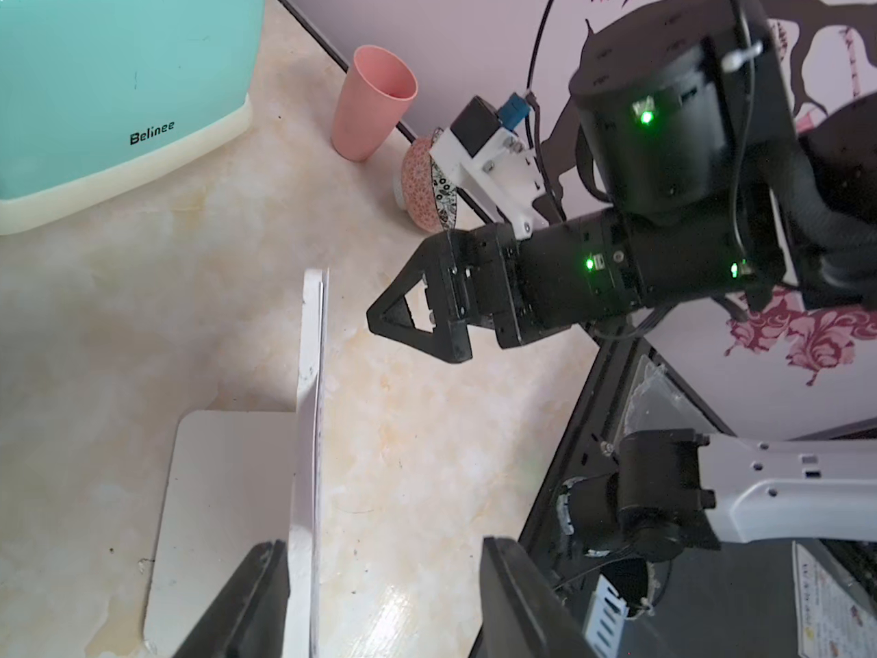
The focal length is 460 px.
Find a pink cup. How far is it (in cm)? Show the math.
Pixel: (358, 118)
Endpoints: (340, 94), (401, 116)
Size in the image = √((401 − 340)² + (116 − 94)²) = 65 px
Actual size ≈ 7.2 cm
Depth = focal length × actual size / size in the image = 460 × 7.2 / 65 = 51.0 cm
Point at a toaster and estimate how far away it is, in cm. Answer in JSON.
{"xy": [89, 24], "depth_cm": 28.6}
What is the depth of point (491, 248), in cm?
25.3
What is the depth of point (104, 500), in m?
0.316
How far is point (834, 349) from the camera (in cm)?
56.4
